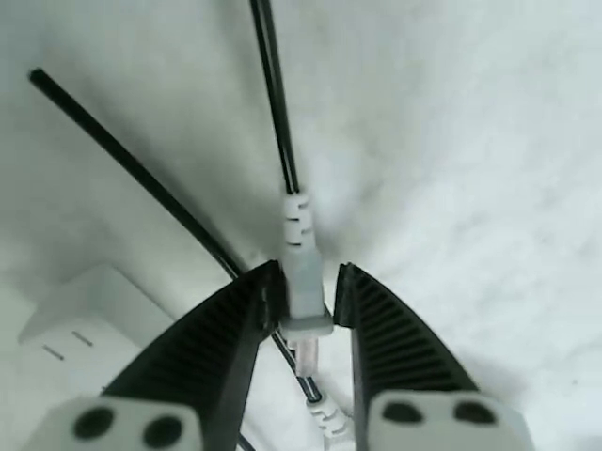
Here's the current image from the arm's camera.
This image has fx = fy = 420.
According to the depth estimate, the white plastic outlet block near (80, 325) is 12.8 cm from the camera.
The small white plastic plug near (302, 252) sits 12.0 cm from the camera.
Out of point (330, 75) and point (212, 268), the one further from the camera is point (212, 268).
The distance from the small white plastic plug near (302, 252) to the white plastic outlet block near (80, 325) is 7.1 cm.
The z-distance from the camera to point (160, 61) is 10.4 cm.
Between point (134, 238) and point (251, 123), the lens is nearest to point (251, 123).
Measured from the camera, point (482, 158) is 11.3 cm away.
